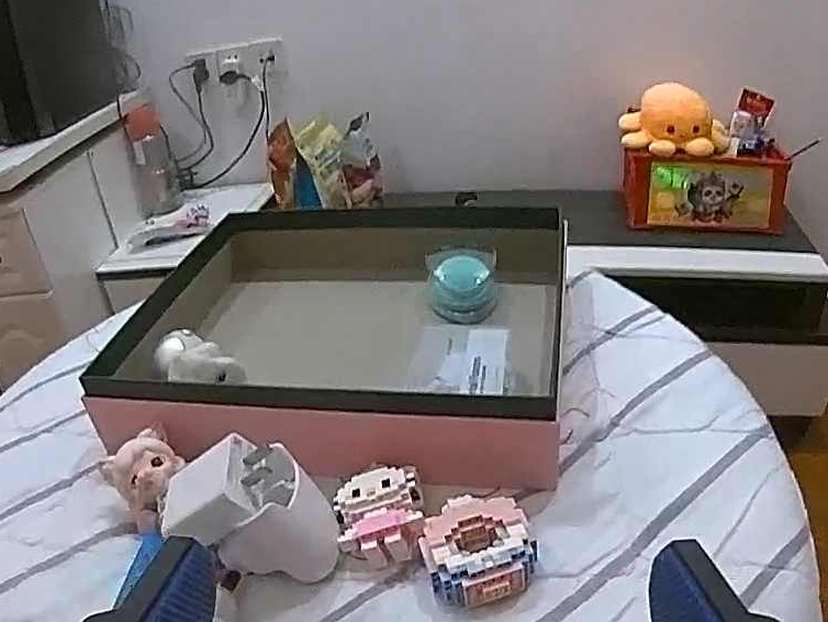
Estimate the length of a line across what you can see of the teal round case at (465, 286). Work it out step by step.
Physical size ≈ 4.9 cm
Edge pixels: (427, 286), (498, 286)
Size in the image = 498 − 427 = 71 px
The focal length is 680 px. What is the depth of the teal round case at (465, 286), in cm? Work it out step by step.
Distance from the camera = focal length × physical size / size in the image = 680 × 4.9 / 71 = 46.9 cm
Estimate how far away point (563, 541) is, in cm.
31.5
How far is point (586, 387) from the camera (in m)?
0.409
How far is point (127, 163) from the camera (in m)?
1.395
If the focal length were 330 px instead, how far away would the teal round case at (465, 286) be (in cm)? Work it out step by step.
Distance from the camera = focal length × physical size / size in the image = 330 × 4.9 / 71 = 22.8 cm
